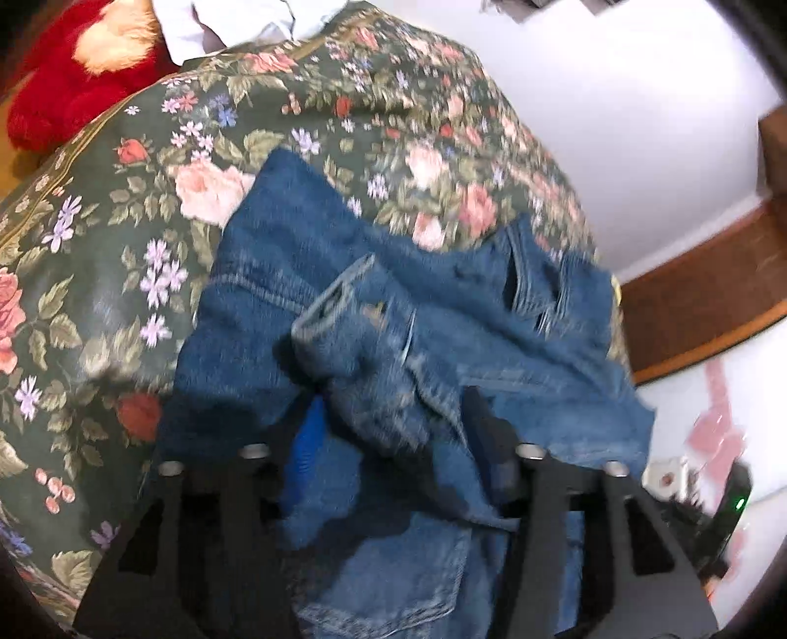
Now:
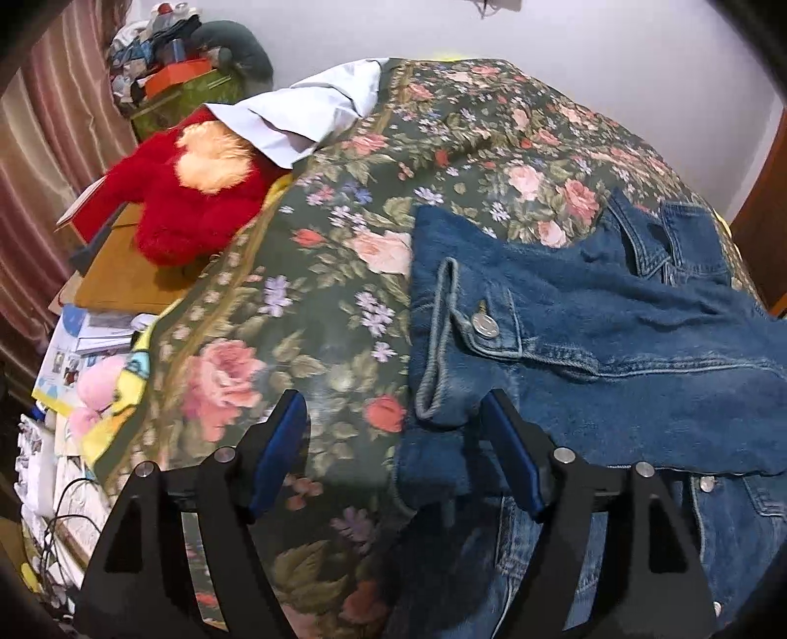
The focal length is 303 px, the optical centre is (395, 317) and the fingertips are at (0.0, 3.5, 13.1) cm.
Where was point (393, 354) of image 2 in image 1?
[167, 336]
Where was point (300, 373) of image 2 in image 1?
[55, 339]
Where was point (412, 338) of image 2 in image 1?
[198, 318]
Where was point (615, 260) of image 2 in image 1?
[492, 285]
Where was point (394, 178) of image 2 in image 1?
[275, 108]
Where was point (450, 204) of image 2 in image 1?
[324, 159]
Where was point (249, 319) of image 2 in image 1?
[32, 248]
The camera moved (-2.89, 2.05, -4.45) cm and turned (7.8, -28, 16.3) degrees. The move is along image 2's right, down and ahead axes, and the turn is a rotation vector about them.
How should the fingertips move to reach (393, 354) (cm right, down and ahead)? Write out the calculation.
Same point in image 1: (167, 336)
Lens distortion: too large to triangulate
Estimated depth: about 17.0 cm
Right of the camera = (x - centre x) * depth / focal length = (393 - 395) * 17.0 / 303 = -0.1 cm
Down from the camera = (y - centre y) * depth / focal length = (354 - 317) * 17.0 / 303 = 2.1 cm
Offset = (right, down, depth) - fingertips = (-0.1, 2.1, 17.0) - (0.0, 3.5, 13.1) = (-0.1, -1.4, 3.9) cm
If I closed now, would that point be between the fingertips? no
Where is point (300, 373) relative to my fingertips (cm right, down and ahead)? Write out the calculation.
Same point in image 1: (55, 339)
Lens distortion: too large to triangulate
Estimated depth: about 14.7 cm
Right of the camera: about -4.8 cm
Down from the camera: about 2.9 cm
Offset = (right, down, depth) - fingertips = (-4.8, 2.9, 14.7) - (0.0, 3.5, 13.1) = (-4.8, -0.6, 1.6) cm
If I closed now, would that point be between the fingertips? no
